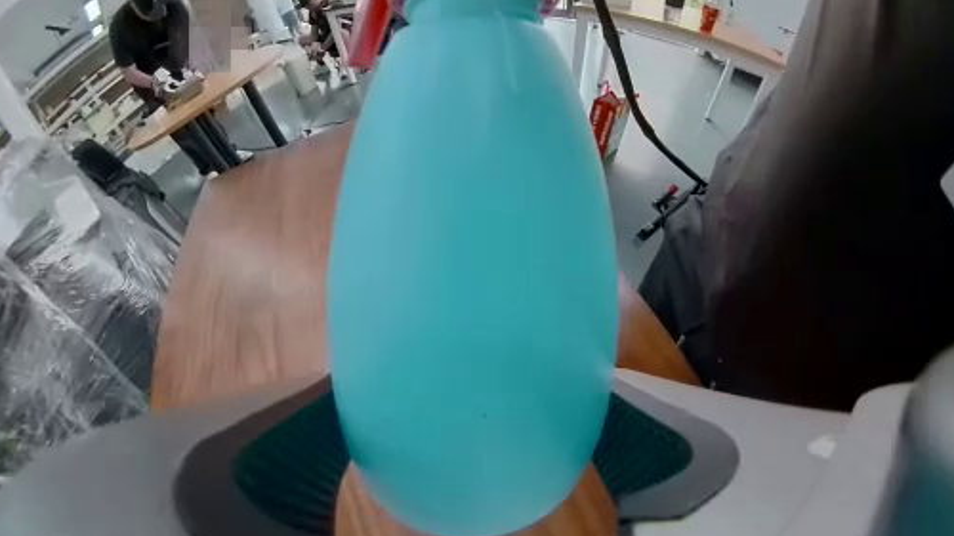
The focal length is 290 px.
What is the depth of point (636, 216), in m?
1.25
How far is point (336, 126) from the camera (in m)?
0.53
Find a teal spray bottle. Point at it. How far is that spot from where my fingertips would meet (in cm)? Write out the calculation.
Where the fingertips would meet: at (489, 364), depth ≈ 11.0 cm
Teal spray bottle: at (474, 309), depth ≈ 6.5 cm
Forward = object depth - fingertip depth = 6.5 - 11.0 = -4.5 cm
Right of the fingertips ≈ -0.7 cm
Down from the fingertips ≈ -3.5 cm
Distance = √(forward² + right² + down²) = √((-4.5)² + (-0.7)² + (-3.5)²) = 5.7 cm
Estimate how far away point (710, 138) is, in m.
1.61
